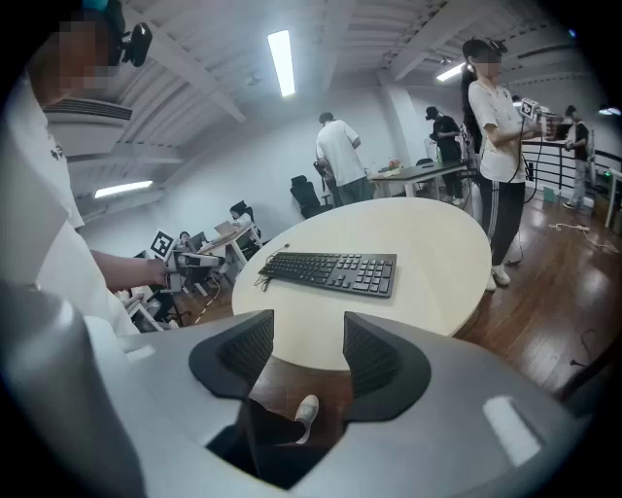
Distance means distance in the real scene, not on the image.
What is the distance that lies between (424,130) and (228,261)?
4.668 metres

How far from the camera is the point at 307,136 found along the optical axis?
2.446 meters

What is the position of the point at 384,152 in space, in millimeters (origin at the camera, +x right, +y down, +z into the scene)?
(1567, -2005, 2648)

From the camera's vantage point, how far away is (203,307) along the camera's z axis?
1661 mm

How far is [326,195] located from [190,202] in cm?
291.4

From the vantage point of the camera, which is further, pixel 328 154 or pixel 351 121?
pixel 351 121

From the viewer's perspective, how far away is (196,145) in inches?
85.38

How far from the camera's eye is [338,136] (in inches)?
54.44

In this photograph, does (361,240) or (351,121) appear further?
(351,121)

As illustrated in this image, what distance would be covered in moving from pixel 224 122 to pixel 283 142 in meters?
1.281

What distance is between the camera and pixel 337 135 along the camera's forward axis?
4.528 feet

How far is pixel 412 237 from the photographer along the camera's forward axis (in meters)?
0.386

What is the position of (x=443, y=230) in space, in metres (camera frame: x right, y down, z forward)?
(0.395, -0.046, 0.349)

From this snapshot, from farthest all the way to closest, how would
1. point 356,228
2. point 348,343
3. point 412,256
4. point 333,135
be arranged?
point 333,135 > point 356,228 > point 412,256 > point 348,343

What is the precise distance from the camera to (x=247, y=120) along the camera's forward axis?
7.110 feet

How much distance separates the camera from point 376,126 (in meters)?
2.427

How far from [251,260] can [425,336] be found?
0.742 metres

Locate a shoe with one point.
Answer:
(305, 410)

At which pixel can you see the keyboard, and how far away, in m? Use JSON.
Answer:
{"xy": [329, 270], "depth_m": 0.372}
